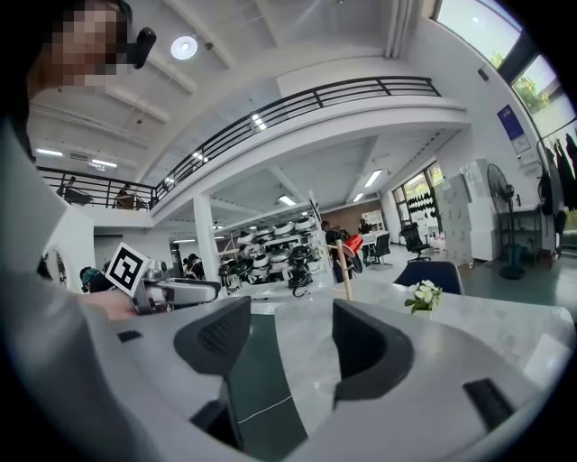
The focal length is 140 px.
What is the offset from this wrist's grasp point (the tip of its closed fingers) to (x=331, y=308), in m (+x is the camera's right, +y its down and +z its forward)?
(0.209, 0.336, 0.518)

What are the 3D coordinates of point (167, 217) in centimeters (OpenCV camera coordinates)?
(-324.9, -39.2, 279.1)

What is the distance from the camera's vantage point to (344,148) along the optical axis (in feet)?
7.70

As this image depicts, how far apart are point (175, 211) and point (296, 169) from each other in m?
3.06

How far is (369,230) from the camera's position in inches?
171.23

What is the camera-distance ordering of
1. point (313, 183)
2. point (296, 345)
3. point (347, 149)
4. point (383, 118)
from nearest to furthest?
1. point (296, 345)
2. point (383, 118)
3. point (347, 149)
4. point (313, 183)

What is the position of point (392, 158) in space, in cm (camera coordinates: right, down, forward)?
(271.9, -198.7, 288.7)

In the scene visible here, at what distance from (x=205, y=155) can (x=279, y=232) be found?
2675 mm

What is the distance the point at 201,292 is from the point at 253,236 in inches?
81.79

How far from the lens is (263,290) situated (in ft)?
7.68

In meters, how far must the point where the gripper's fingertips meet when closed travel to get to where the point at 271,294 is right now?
2.18

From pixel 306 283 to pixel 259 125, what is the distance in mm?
2952

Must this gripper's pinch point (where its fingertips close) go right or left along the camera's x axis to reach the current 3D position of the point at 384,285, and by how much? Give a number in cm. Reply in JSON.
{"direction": "right", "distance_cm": 54.9}

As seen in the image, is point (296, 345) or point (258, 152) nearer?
point (296, 345)

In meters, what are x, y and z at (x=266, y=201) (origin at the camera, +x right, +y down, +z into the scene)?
(-0.860, -1.030, 4.491)

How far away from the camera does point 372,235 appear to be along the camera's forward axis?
13.035 ft

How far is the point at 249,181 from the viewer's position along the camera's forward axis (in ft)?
9.69

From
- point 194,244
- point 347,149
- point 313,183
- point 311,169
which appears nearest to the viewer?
point 347,149

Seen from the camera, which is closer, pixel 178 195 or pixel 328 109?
pixel 328 109

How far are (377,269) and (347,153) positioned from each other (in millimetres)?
3137

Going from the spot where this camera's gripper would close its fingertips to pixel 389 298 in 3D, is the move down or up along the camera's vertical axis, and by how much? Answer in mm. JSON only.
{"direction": "down", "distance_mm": 267}

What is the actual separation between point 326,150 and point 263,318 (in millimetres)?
3140

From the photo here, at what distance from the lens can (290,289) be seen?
205.1cm

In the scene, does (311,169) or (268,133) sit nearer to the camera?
(268,133)

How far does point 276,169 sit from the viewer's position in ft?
8.02

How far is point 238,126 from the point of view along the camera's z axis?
2348 mm

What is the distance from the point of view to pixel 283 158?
1951 mm
